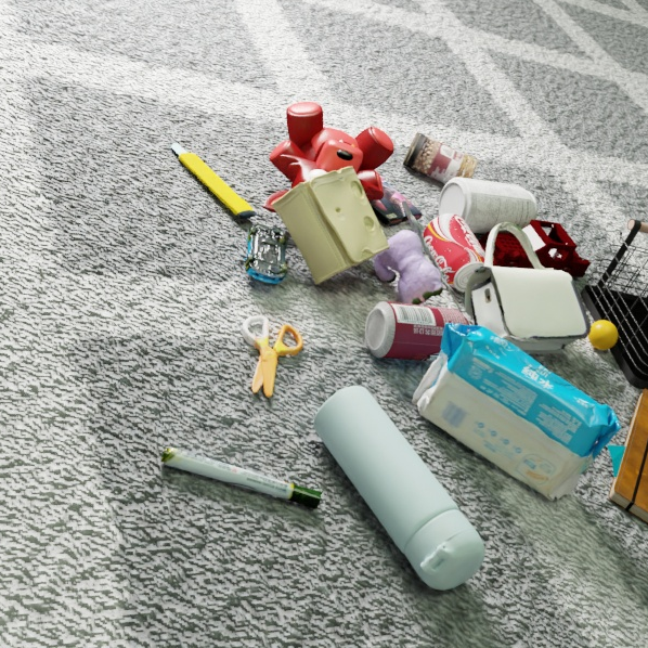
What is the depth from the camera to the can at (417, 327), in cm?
114.3
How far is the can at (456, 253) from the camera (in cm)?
133.0
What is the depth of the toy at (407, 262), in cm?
123.5
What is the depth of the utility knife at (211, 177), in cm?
126.4
